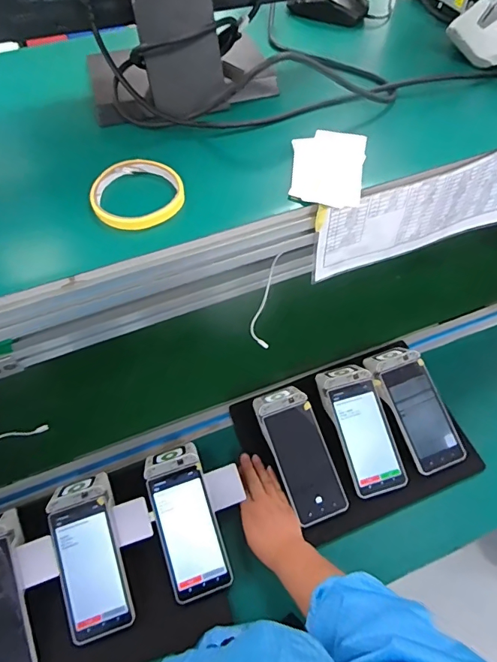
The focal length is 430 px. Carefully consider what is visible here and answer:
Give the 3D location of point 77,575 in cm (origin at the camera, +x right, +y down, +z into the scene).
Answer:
(-23.5, 33.7, 58.9)

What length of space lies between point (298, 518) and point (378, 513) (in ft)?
0.426

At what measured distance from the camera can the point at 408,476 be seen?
2.189ft

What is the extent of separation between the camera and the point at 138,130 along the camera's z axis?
1.582 feet

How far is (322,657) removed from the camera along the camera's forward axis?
31.1 cm

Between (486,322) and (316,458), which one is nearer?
(316,458)

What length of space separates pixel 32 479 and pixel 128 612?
26.1 centimetres

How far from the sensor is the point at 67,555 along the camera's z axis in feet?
1.942

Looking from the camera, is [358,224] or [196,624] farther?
[196,624]

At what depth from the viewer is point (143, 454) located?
2.353 ft

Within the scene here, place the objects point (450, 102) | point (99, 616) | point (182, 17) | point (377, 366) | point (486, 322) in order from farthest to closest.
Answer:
point (486, 322) > point (377, 366) > point (99, 616) > point (450, 102) > point (182, 17)

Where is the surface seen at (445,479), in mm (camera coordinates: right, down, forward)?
(314, 236, 681)

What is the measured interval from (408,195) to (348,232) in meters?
0.070

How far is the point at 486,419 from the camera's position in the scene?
0.760 metres

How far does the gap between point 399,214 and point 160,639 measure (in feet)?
2.036

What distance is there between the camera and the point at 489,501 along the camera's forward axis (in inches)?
26.79

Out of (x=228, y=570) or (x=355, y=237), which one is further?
(x=228, y=570)

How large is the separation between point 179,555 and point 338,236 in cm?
48.7

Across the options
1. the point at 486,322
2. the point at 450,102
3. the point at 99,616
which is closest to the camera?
the point at 450,102

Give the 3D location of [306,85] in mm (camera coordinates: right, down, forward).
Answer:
(68, -289, 502)

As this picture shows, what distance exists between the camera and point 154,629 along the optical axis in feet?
1.903

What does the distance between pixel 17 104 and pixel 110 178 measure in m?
0.222

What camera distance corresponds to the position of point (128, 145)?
1.607ft
